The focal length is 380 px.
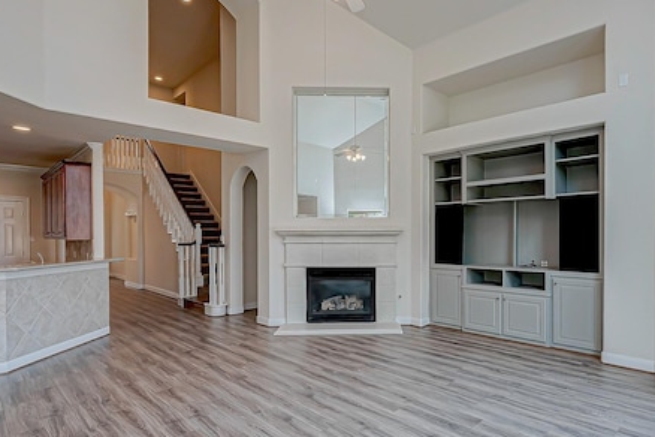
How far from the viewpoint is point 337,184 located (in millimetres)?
6109

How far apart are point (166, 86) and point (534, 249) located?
10.6m

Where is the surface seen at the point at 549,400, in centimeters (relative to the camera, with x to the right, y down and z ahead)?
(192, 157, 307)

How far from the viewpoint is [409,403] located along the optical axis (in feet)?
10.3

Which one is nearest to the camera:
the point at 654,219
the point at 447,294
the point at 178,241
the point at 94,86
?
the point at 654,219

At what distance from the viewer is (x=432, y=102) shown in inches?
239

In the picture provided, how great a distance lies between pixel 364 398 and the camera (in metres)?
3.27

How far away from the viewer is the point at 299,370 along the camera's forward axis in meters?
4.04

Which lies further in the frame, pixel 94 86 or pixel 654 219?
pixel 94 86

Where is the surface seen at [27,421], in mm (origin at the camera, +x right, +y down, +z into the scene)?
(-2291, 1576, 3134)

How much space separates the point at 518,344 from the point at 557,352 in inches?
18.4

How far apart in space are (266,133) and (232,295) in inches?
114

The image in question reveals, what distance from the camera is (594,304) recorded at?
4.17 m

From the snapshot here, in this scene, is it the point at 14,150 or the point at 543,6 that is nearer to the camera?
the point at 543,6

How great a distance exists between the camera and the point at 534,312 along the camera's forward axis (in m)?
4.65

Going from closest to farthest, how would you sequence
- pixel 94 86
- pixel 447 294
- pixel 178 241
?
pixel 94 86, pixel 447 294, pixel 178 241

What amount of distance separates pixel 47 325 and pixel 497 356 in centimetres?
529

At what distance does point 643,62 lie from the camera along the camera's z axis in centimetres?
380

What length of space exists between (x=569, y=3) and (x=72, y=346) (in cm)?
735

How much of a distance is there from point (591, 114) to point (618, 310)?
2224 mm

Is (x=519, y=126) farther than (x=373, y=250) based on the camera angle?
No

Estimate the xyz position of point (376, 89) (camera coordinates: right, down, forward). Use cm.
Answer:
(80, -202, 608)

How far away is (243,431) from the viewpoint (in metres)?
2.80
